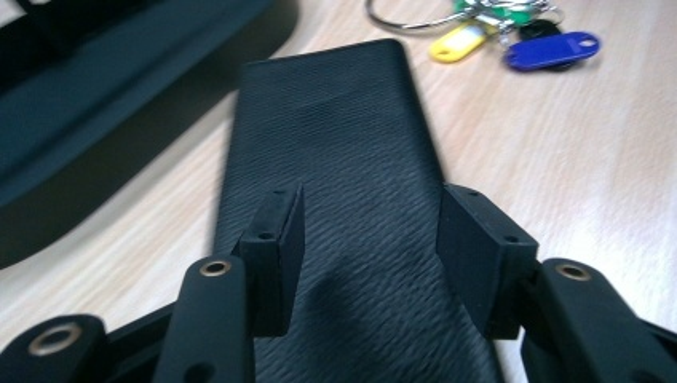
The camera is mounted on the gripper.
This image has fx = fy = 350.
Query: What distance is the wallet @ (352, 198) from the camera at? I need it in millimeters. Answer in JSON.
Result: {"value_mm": 144}
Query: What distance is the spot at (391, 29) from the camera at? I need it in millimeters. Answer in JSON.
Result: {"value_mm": 231}
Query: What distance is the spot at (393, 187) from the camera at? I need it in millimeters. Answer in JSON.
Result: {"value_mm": 145}
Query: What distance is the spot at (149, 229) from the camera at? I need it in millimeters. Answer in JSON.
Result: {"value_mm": 161}
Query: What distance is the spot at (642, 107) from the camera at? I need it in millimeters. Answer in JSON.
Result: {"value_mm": 168}
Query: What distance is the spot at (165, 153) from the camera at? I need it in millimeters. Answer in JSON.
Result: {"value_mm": 188}
